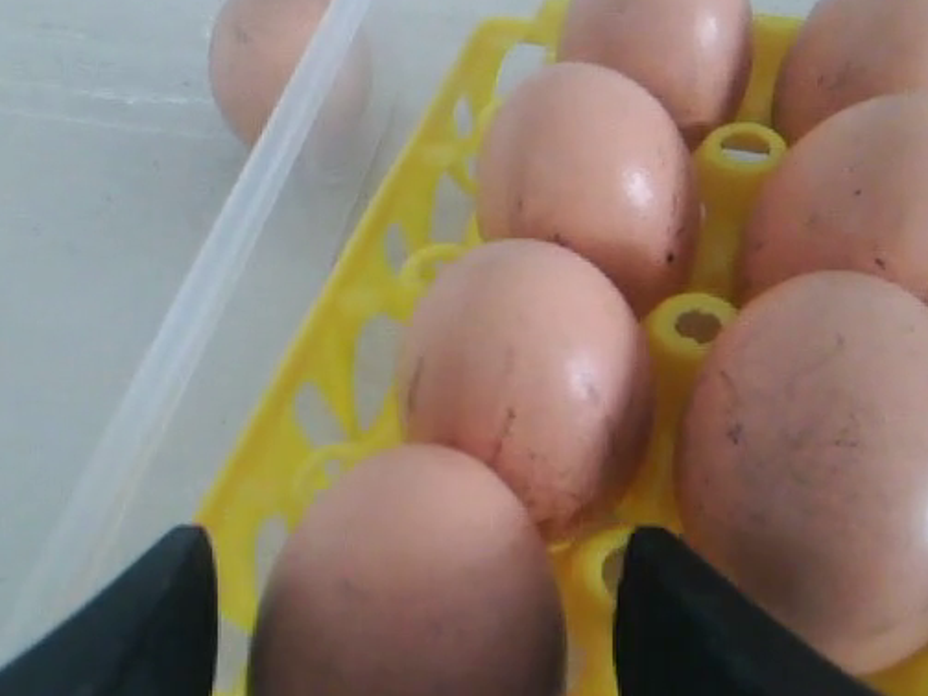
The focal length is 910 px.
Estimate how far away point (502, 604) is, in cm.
10.7
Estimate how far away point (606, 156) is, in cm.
15.8
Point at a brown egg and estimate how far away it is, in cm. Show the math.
Position in the image: (410, 654)
Edges: (253, 636), (565, 636)
Apparent size = 565 − 253 = 312 px
Actual size ≈ 3.8 cm
Distance = focal length × actual size ÷ apparent size = 910 × 3.8 ÷ 312 = 11.1 cm
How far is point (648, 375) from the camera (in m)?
0.151
